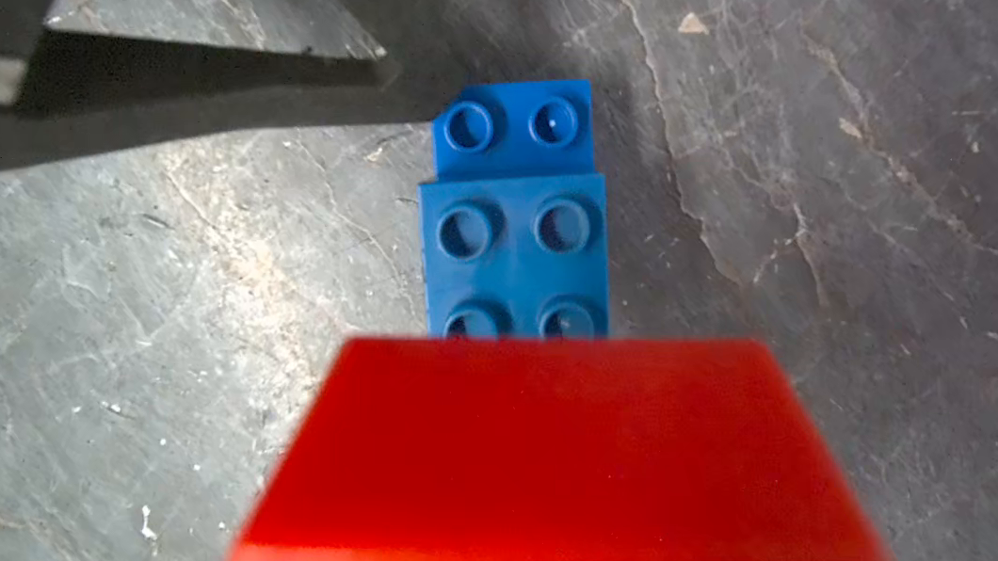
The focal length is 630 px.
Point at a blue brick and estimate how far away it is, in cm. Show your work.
Location: (514, 236)
Edge pixels: (425, 259), (606, 253)
Apparent size = sqrt((606 - 425)^2 + (259 - 253)^2) = 181 px
Actual size: about 3.2 cm
Depth = focal length * actual size / apparent size = 630 * 3.2 / 181 = 11.1 cm
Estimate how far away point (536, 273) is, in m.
0.111
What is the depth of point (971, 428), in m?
0.153
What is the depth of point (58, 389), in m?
0.150
